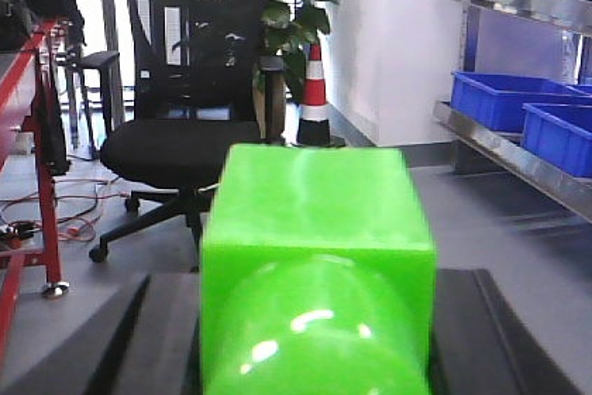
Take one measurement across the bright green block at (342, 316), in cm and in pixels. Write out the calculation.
Physical size ≈ 3.0 cm
Endpoints: (200, 316), (432, 316)
Apparent size = 432 - 200 = 232 px
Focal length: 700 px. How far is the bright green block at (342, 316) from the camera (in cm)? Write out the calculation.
Depth = focal length * physical size / apparent size = 700 * 3.0 / 232 = 9.1 cm
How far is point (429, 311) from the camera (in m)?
0.09
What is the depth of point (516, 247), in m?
2.60
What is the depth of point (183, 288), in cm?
10.4
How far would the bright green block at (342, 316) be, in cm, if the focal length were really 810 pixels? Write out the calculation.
Depth = focal length * physical size / apparent size = 810 * 3.0 / 232 = 10.5 cm
